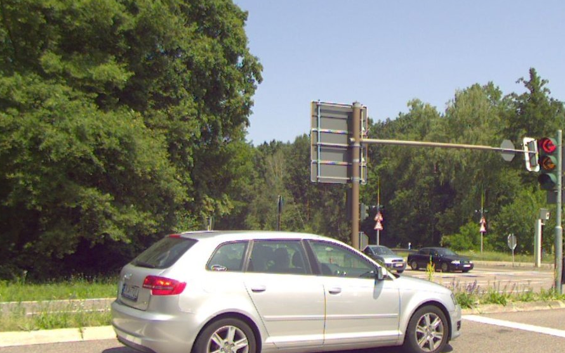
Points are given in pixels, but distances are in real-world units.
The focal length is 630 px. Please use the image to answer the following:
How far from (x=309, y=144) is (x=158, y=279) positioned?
705 inches

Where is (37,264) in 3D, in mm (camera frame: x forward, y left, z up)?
(25005, 9754, -3395)

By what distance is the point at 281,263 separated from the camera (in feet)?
24.4

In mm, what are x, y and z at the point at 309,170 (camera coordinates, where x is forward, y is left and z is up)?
(23277, -1000, 199)

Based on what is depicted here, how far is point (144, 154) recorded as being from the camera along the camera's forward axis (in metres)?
23.5

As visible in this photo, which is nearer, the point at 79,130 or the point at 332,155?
the point at 79,130

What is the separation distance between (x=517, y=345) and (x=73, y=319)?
5.71 m

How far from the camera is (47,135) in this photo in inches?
794

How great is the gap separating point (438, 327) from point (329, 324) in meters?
1.51

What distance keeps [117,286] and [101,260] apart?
2484cm

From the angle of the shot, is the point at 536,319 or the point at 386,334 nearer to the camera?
the point at 386,334

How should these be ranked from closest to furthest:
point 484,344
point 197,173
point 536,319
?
point 484,344, point 536,319, point 197,173

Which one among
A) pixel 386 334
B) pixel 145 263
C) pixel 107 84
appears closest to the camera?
pixel 145 263

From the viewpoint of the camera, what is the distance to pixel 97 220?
2250 centimetres

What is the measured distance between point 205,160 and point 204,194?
11.5ft

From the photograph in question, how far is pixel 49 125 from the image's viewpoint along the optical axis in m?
20.0

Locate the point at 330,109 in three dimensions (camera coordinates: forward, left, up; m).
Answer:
(23.88, -1.82, 2.40)

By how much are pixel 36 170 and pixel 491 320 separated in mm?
16578

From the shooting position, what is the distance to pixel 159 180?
24.9m

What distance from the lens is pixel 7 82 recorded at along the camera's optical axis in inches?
818

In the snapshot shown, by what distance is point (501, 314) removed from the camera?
10.3 meters

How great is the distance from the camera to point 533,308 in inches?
446

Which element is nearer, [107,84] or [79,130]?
[79,130]
